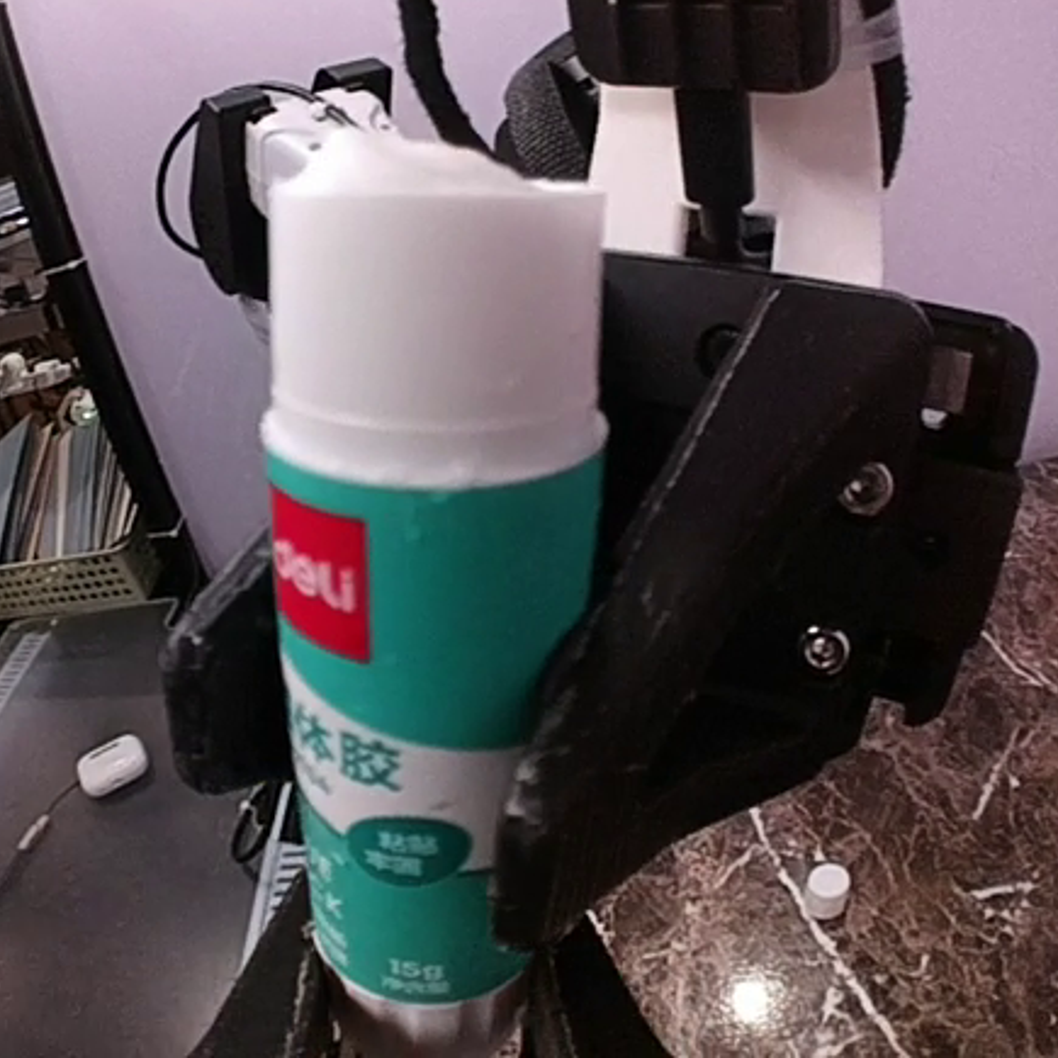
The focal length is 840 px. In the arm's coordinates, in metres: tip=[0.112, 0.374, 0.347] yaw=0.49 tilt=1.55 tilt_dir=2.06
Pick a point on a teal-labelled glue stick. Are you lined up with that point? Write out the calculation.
Teal-labelled glue stick: at (434, 426)
Going straight down, the gripper lands: below the picture
Gap right in the picture ≈ 0.014 m
Gap up in the picture ≈ -0.018 m (measured in the arm's xy plane; from this camera angle, the point appears above the landing spot)
Picture right, in the arm's axes = (cos(yaw), sin(yaw)) = (cos(0.49), sin(0.49)) = (0.882, 0.471)
Picture up, in the arm's axes = (-sin(yaw), cos(yaw)) = (-0.471, 0.882)
Move = gap right × picture right + gap up × picture up = 0.014 × (0.882, 0.471) + (-0.018) × (-0.471, 0.882) = (0.021, -0.009) m
New position = tip + move = (0.112, 0.374) + (0.021, -0.009) = (0.133, 0.365) m
Length of the move = √(0.021² + (-0.009)²) = 0.023 m
Lined up (within 0.02 m)? 0.023 ≥ 0.02, so no
